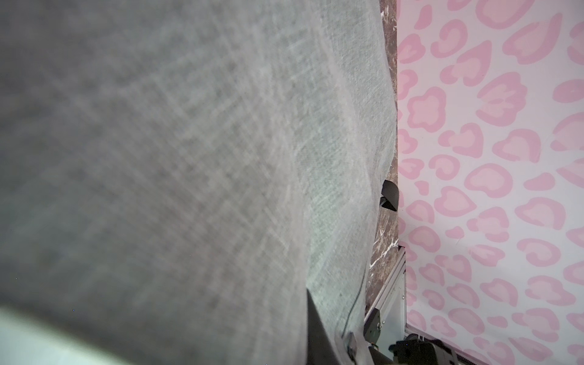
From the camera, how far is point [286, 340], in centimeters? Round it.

6 centimeters

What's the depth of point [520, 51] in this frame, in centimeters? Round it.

36 centimeters

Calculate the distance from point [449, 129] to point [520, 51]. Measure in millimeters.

151 millimeters

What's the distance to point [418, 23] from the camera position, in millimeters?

443 millimeters

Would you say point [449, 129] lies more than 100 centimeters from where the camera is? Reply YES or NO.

NO

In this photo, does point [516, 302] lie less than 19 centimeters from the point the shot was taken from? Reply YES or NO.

NO

